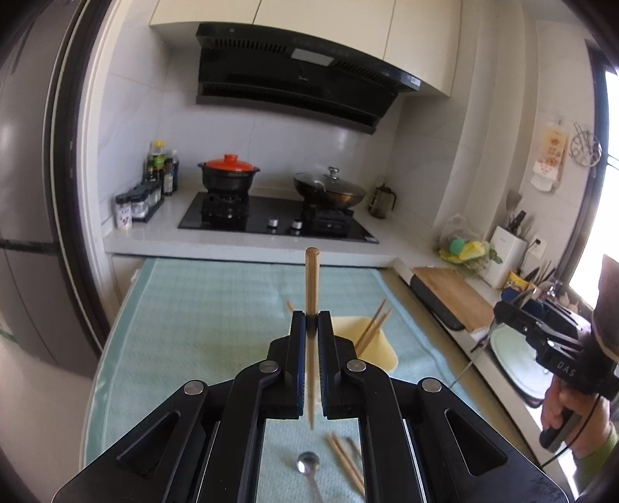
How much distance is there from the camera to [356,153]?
1231 millimetres

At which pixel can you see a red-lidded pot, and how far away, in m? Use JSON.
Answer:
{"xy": [229, 176], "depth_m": 0.809}

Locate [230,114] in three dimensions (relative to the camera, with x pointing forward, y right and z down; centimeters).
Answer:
(97.2, -37.3, -65.1)

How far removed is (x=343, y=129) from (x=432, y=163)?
0.486 meters

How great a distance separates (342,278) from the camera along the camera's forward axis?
0.764 m

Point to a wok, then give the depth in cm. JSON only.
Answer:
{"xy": [329, 191], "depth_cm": 87.0}

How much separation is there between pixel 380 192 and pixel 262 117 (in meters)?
0.723

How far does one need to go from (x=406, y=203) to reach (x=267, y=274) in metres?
0.821

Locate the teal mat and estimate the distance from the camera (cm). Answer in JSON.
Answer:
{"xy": [200, 310], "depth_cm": 51.0}

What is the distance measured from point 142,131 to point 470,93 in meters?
1.373

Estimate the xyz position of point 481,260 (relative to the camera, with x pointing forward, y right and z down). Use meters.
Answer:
(0.837, 0.723, 0.033)

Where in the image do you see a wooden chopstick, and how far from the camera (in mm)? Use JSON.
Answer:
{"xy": [311, 279], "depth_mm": 140}

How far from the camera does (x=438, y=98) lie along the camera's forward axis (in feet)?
2.858

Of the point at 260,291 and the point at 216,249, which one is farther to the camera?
the point at 216,249

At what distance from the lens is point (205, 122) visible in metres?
0.955

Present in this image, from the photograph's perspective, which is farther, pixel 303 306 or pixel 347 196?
pixel 347 196

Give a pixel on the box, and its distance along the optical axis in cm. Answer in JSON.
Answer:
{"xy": [378, 346], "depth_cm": 38.6}

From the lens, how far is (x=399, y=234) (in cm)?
111.6

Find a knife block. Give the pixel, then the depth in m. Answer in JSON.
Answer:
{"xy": [505, 251], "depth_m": 0.768}

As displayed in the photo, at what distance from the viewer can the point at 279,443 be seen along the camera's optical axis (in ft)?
0.957

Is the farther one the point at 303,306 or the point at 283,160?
the point at 283,160

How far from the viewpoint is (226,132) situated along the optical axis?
3.317 ft

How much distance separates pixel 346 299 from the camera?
676mm
